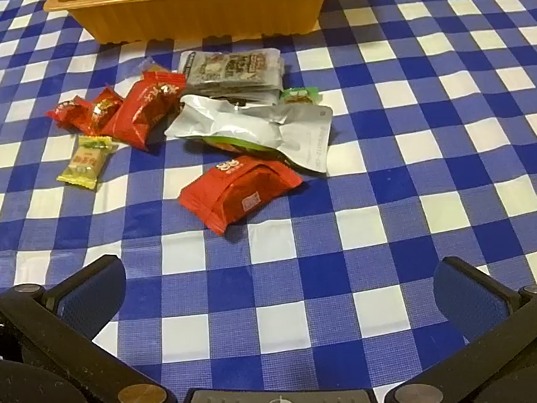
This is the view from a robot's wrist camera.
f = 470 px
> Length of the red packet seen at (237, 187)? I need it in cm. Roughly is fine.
6 cm
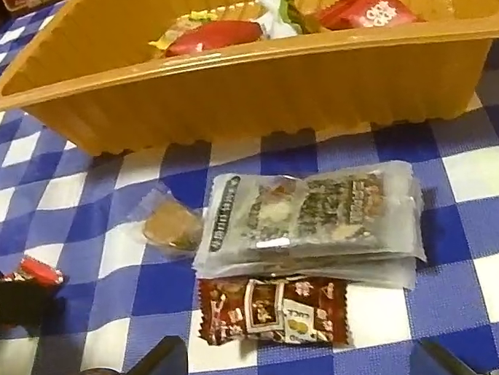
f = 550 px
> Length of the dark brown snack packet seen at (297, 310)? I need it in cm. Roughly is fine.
5 cm
